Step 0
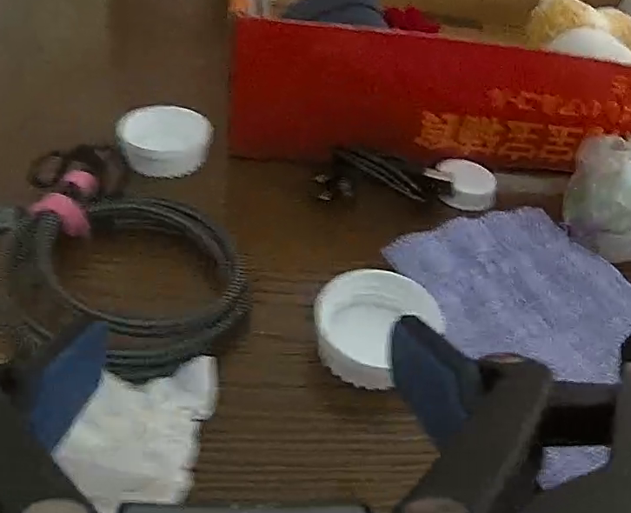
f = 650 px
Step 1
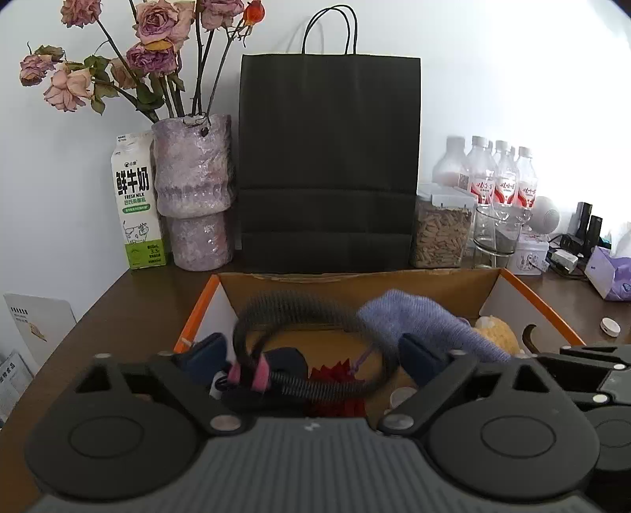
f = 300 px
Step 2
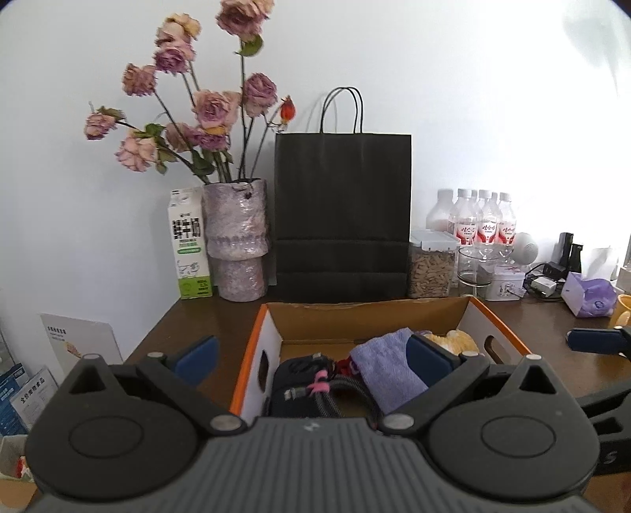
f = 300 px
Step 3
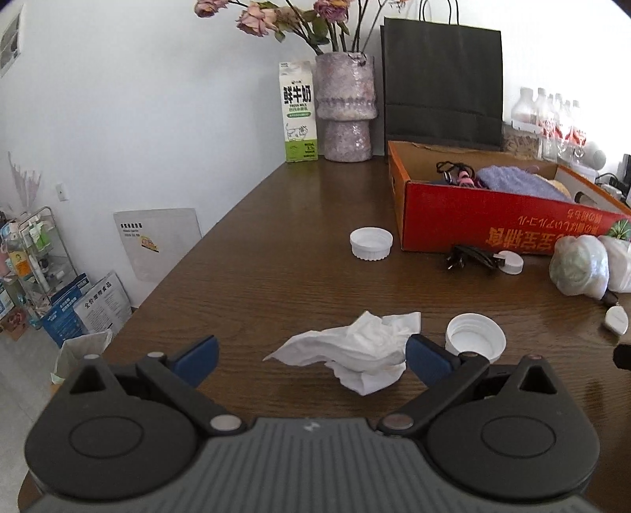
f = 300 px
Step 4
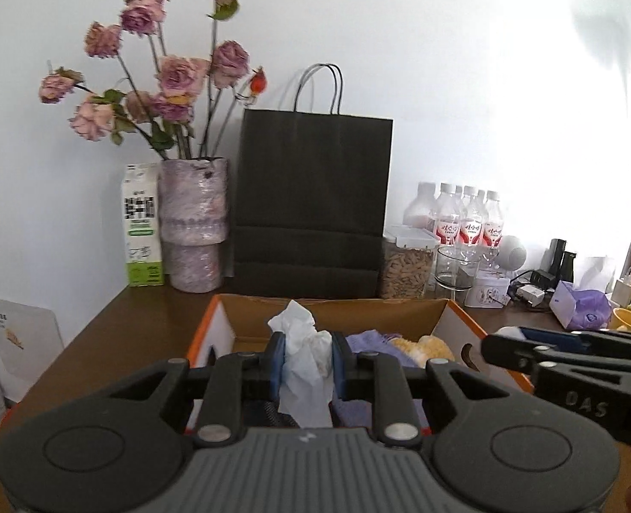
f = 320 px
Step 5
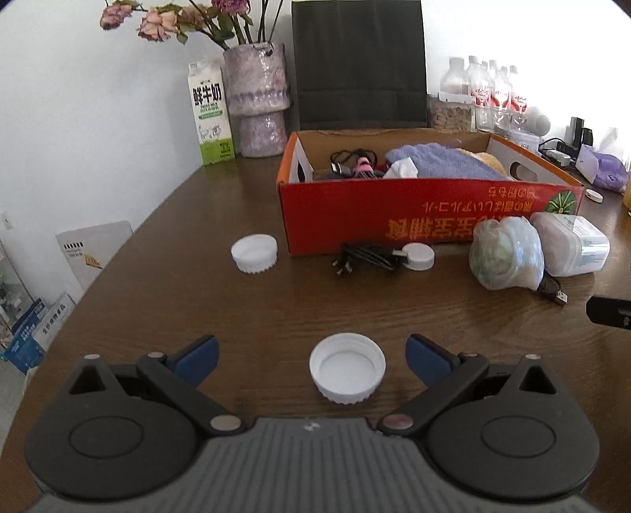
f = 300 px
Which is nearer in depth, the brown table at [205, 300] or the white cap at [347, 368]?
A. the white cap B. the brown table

A

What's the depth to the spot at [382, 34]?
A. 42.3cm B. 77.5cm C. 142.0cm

A

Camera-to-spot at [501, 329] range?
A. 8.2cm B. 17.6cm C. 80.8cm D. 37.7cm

B

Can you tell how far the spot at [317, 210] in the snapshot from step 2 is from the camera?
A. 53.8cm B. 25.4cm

A

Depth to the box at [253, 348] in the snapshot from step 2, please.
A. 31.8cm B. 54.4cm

A

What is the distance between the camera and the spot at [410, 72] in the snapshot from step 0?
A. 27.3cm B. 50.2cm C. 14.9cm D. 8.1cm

A

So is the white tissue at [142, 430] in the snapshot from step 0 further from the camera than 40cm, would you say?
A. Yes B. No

B

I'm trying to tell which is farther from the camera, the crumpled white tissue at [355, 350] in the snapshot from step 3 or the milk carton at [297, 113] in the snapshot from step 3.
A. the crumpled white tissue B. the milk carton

B

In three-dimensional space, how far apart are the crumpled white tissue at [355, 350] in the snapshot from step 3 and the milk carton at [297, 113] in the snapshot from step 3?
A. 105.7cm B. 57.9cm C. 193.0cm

B

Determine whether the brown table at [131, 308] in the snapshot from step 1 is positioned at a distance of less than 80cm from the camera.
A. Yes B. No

A

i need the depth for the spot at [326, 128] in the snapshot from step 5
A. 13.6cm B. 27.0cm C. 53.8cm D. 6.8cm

C

